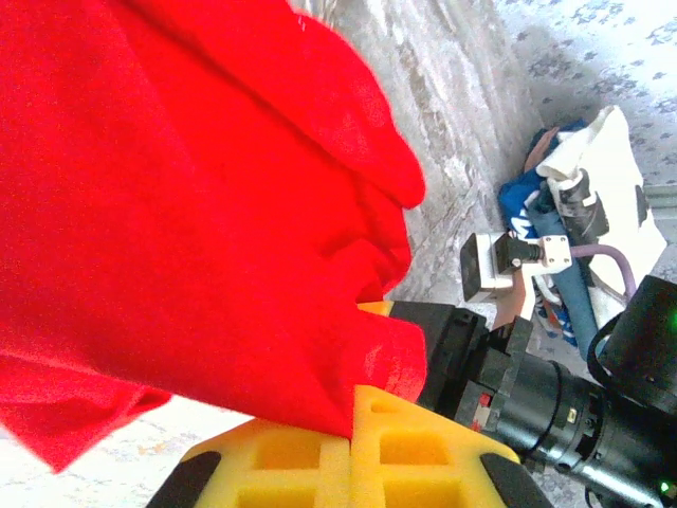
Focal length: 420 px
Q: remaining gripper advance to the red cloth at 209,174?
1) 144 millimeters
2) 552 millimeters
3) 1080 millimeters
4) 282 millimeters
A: 1)
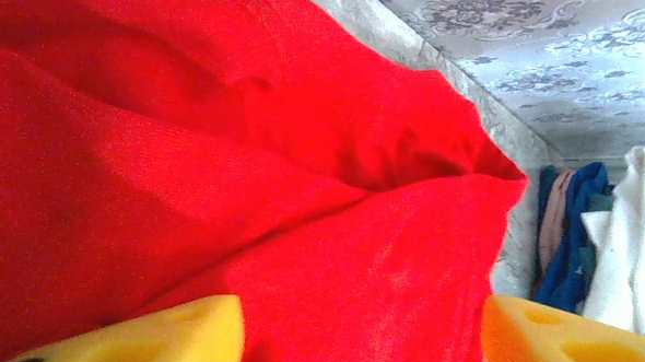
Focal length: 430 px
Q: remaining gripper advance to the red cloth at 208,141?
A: 14 millimeters
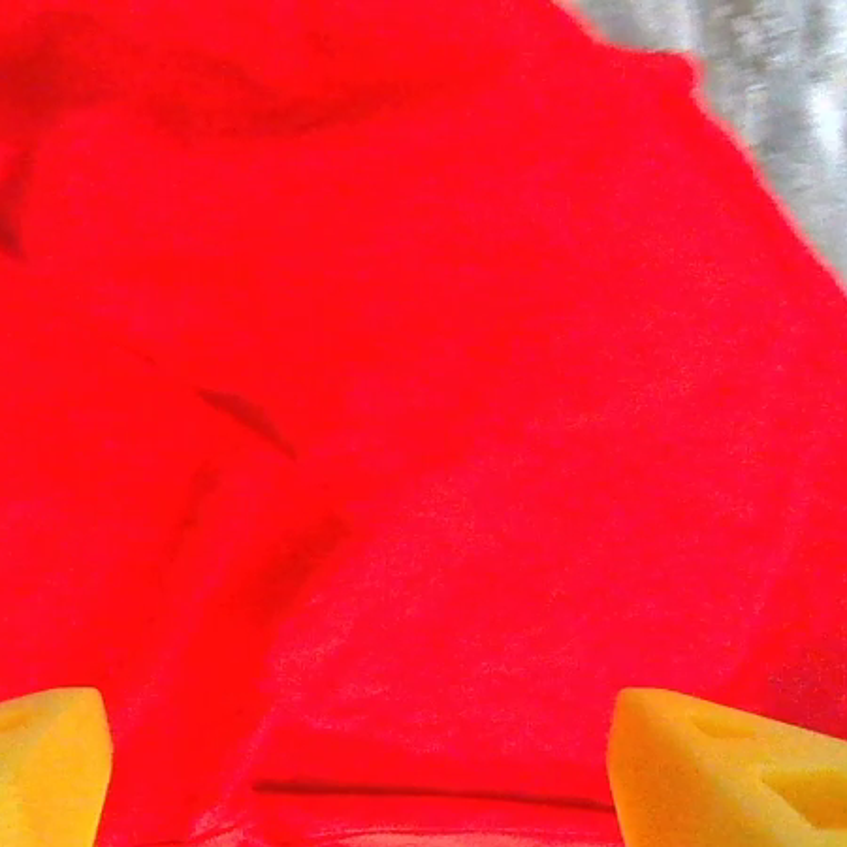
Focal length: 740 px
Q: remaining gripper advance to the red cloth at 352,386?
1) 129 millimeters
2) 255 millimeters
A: 1)
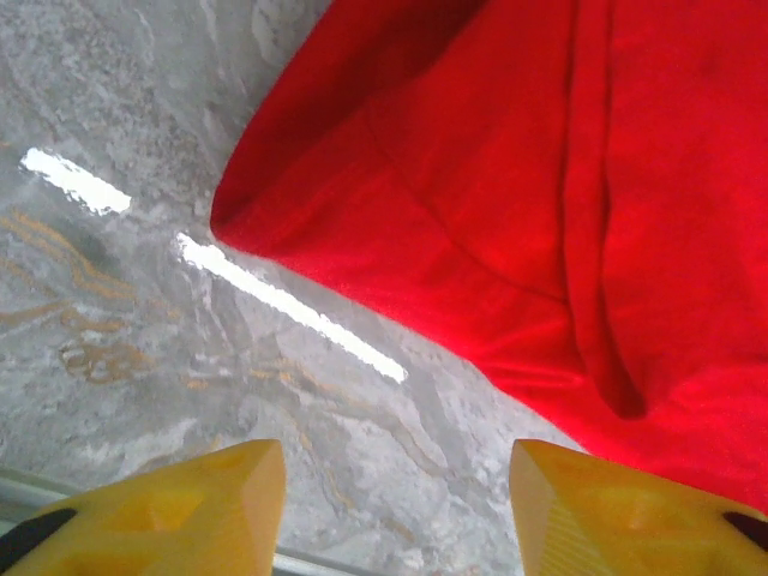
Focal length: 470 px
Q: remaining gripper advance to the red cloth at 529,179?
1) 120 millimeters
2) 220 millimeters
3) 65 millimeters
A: 3)
